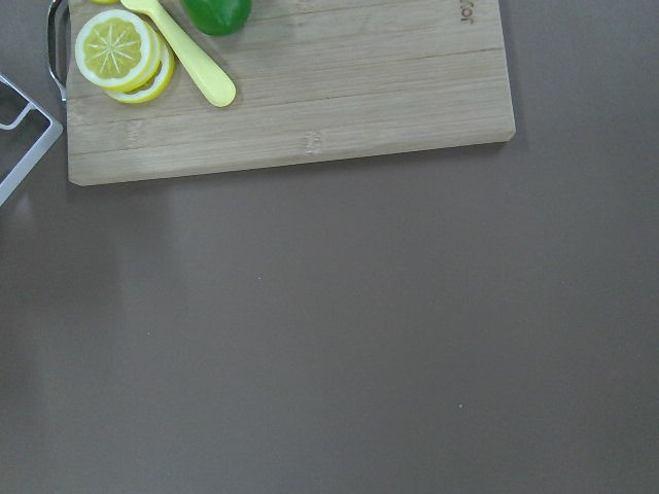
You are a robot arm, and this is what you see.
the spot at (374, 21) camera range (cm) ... 35.0
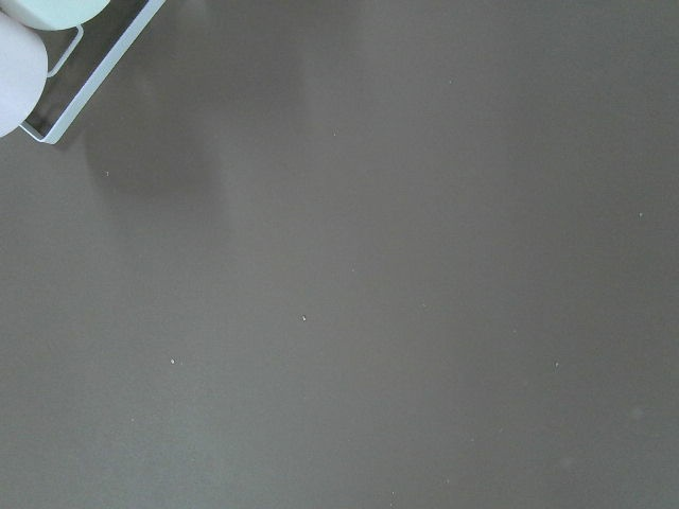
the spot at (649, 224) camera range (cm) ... 36.2
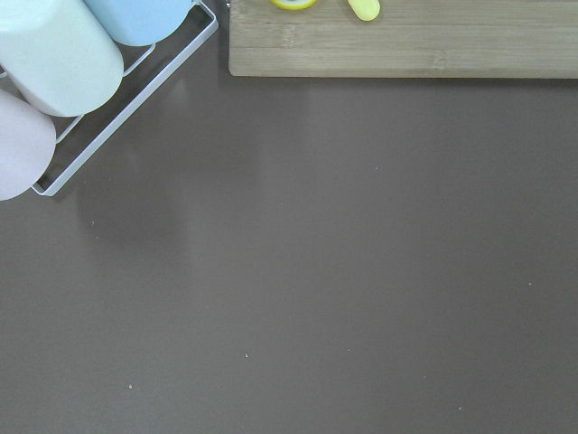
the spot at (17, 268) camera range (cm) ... 38.7
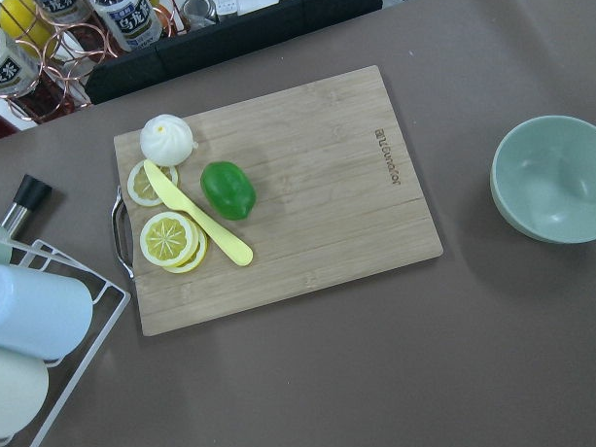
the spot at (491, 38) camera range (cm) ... 55.8
